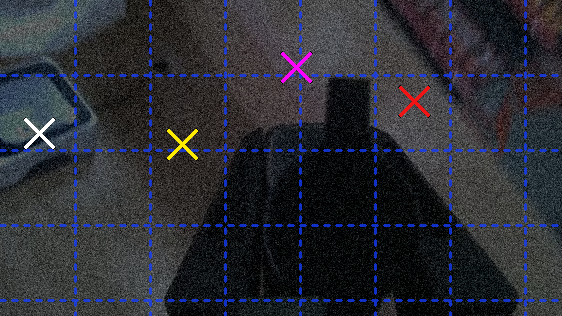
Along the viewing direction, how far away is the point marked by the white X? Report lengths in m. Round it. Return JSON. {"estimate_m": 0.32}
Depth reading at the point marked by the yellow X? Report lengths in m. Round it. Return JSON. {"estimate_m": 0.47}
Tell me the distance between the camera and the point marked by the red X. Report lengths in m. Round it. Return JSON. {"estimate_m": 0.34}
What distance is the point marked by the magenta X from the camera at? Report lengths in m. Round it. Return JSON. {"estimate_m": 0.26}
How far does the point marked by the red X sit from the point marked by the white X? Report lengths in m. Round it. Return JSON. {"estimate_m": 0.38}
